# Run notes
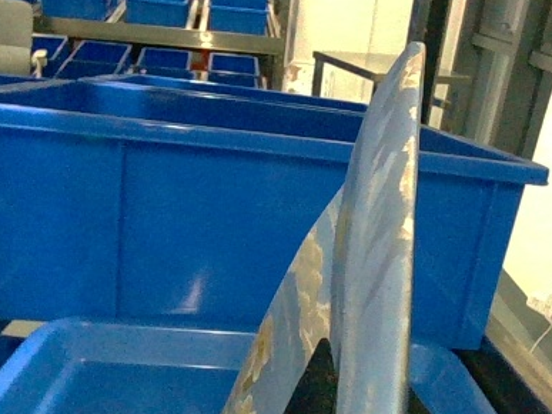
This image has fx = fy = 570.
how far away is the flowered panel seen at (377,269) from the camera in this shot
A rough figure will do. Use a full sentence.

The distance from the camera to the flowered panel seen at (377,269) is 82 millimeters.

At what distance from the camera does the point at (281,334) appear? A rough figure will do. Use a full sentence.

From the viewpoint of this photo, the point at (281,334) is 148 millimeters away.

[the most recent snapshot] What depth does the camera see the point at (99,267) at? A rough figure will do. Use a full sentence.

The estimated depth of the point at (99,267) from the camera is 438 millimeters.

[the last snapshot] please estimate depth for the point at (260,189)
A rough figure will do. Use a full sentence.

Along the camera's viewing axis, the point at (260,189) is 426 millimeters out.

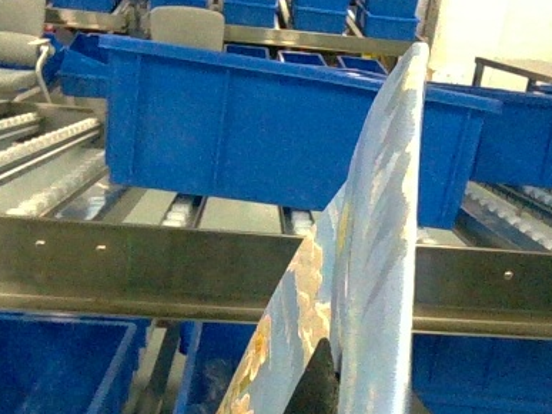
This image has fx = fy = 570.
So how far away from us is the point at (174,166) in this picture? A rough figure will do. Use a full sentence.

From where the picture was taken, the point at (174,166) is about 710 millimeters away.

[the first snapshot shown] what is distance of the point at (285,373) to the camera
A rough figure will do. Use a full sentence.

The z-distance from the camera to the point at (285,373) is 136 millimeters.

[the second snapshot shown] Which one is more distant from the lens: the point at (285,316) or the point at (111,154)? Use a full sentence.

Between the point at (285,316) and the point at (111,154), the greater distance from the camera belongs to the point at (111,154).

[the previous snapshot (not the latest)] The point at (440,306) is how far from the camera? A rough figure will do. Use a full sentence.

Along the camera's viewing axis, the point at (440,306) is 471 millimeters out.

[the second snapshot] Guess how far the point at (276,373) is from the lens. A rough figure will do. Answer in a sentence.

The camera's distance to the point at (276,373) comes out to 141 millimeters.

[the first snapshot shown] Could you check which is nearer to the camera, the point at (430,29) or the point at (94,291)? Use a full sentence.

Comparing how far the point at (430,29) and the point at (94,291) are from the camera, the nearer is the point at (94,291).

